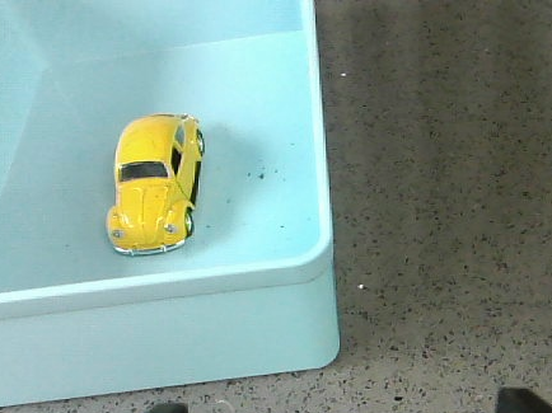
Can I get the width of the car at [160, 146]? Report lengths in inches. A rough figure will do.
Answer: 2
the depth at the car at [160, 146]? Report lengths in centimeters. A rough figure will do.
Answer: 37
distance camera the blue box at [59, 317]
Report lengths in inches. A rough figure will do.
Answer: 10
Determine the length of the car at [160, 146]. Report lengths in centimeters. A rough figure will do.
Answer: 9
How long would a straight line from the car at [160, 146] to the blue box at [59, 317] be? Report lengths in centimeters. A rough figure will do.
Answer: 15
